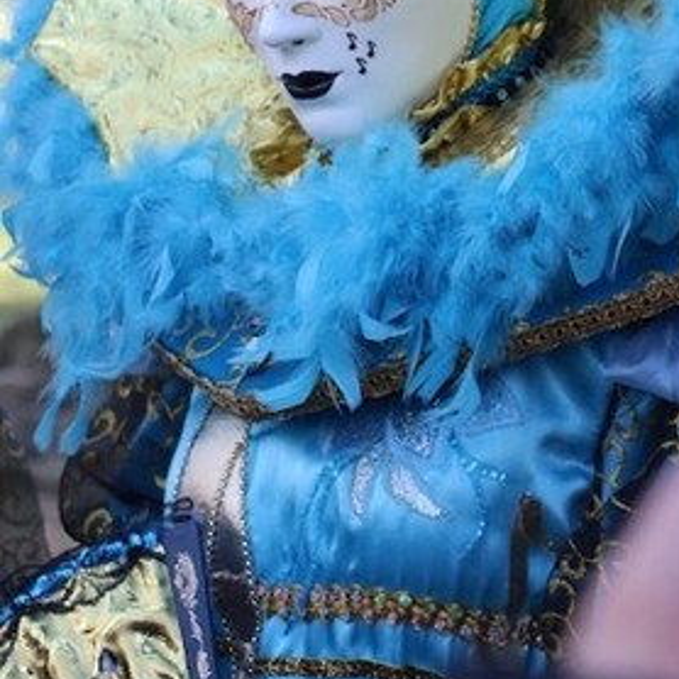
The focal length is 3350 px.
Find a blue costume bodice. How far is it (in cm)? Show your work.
Location: (404, 545)
Endpoints: (228, 672), (638, 394)
Apparent span = √((638 - 228)² + (672 - 394)²) = 495 px
True span ≈ 31.0 cm
Distance = focal length × true span / apparent span = 3350 × 31.0 / 495 = 209.8 cm
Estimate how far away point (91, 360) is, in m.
2.246
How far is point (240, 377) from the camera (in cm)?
216.8
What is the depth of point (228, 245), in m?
2.178
